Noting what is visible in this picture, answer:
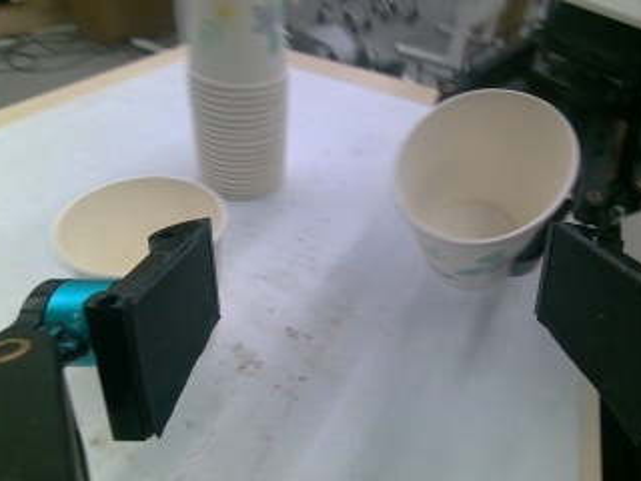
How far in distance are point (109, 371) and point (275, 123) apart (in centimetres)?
27.4

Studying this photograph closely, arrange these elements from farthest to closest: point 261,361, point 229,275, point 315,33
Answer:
point 315,33 > point 229,275 > point 261,361

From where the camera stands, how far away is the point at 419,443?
0.696 feet

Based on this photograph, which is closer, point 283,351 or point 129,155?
point 283,351

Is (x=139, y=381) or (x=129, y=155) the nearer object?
(x=139, y=381)

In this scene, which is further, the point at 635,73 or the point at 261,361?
the point at 261,361

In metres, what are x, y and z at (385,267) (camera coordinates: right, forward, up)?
(0.046, 0.306, -0.019)

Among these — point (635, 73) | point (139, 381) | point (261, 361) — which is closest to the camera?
point (139, 381)

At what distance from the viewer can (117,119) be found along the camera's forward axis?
1.417ft

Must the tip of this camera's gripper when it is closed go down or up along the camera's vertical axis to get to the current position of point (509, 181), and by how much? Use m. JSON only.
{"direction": "up", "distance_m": 0.034}

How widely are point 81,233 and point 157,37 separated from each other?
2532 millimetres

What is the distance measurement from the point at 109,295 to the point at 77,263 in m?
0.124

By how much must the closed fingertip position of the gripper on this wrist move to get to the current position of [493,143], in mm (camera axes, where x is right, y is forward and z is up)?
(62, 75, 50)

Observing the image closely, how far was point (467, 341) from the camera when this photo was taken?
0.860 feet

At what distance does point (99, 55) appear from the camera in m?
2.173

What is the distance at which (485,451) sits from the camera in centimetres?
21.2

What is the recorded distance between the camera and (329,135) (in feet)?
1.466

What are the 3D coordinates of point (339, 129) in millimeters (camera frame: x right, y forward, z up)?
(20, 459, 118)

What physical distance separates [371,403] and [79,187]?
27.6 centimetres

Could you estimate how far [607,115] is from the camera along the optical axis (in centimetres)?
20.0

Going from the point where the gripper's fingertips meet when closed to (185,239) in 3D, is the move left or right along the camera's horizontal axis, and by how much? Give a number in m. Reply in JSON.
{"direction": "left", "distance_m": 0.042}

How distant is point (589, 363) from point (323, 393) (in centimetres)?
16.4

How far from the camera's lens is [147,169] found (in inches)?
14.64

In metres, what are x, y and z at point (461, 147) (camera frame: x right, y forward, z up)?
(0.063, 0.193, 0.042)

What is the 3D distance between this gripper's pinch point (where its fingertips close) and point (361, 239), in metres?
0.214

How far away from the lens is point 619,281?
76 millimetres

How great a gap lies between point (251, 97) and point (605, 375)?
269mm
